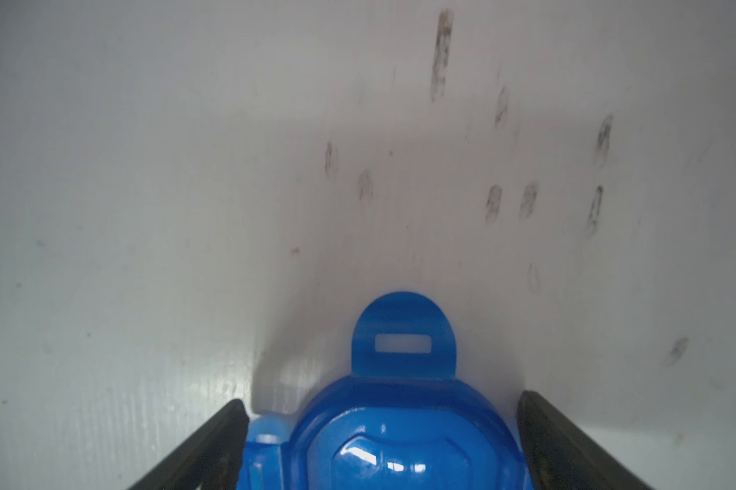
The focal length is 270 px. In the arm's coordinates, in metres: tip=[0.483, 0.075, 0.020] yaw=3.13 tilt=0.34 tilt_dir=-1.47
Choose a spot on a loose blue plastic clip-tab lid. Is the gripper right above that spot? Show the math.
Loose blue plastic clip-tab lid: at (399, 417)
Spot straight below the gripper: (367, 413)
Gap right in the picture ≈ 0.010 m
Gap up in the picture ≈ 0.007 m
Picture right, in the arm's axes = (cos(yaw), sin(yaw)) = (cos(3.13), sin(3.13)) = (-1.000, 0.012)
Picture up, in the arm's axes = (-sin(yaw), cos(yaw)) = (-0.012, -1.000)
Move = gap right × picture right + gap up × picture up = 0.010 × (-1.000, 0.012) + 0.007 × (-0.012, -1.000) = (-0.010, -0.007) m
Target = tip + move = (0.483, 0.075) + (-0.010, -0.007) = (0.473, 0.068) m
Distance to move = √((-0.010)² + (-0.007)²) = 0.012 m
Lined up (within 0.02 m)? 0.012 < 0.02, so yes
